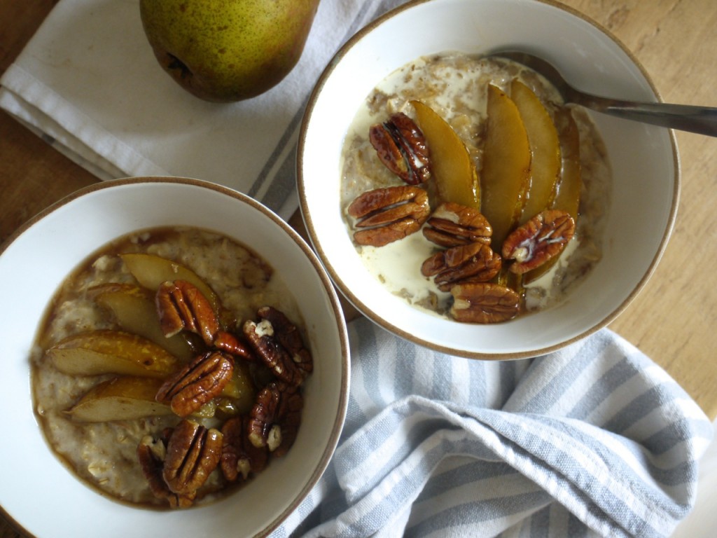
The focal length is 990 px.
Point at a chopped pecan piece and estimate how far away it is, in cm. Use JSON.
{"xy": [461, 265], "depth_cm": 41.2}
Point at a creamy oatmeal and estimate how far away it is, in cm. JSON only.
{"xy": [89, 314], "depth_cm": 41.0}
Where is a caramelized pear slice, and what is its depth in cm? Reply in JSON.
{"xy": [566, 181], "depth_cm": 42.7}
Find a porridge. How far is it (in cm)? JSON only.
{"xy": [169, 368], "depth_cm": 40.0}
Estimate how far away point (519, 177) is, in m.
0.412
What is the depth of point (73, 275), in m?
0.410
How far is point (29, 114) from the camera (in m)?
0.430
